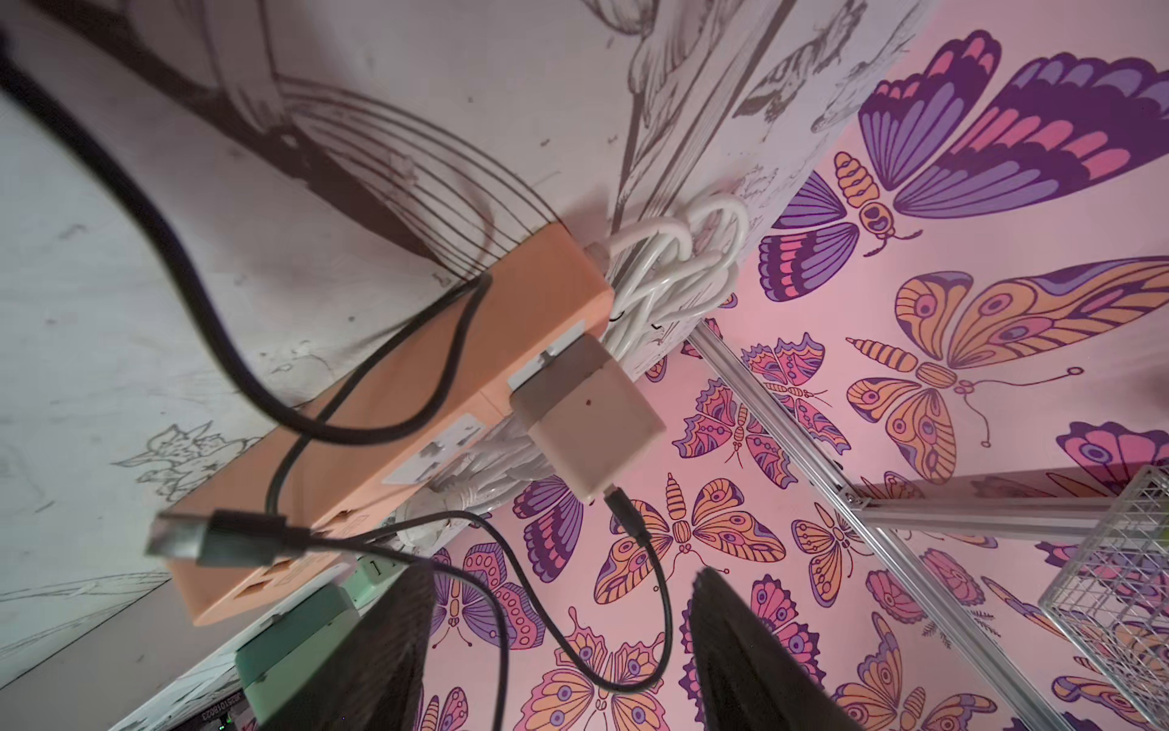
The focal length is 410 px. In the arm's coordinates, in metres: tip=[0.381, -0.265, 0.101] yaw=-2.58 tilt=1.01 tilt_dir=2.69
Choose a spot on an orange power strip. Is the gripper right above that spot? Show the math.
Orange power strip: pixel (550, 298)
Going straight down, the gripper lands at: (367, 312)
Offset right in the image: about 0.046 m
Offset up in the image: about -0.017 m (as if seen from straight overhead; perspective puts the point's pixel above the landing spot)
Image right, in the arm's axes = (cos(yaw), sin(yaw)) = (cos(-2.58), sin(-2.58)) = (-0.846, -0.533)
Image up, in the arm's axes = (-sin(yaw), cos(yaw)) = (0.533, -0.846)
Move = offset right * image right + offset up * image up = 0.046 * (-0.846, -0.533) + (-0.017) * (0.533, -0.846) = (-0.048, -0.010) m
New position = tip + move = (0.381, -0.265) + (-0.048, -0.010) = (0.333, -0.275) m
Distance to move = sqrt((-0.048)^2 + (-0.010)^2) = 0.049 m
Lined up (within 0.02 m)? 0.049 >= 0.02, so no
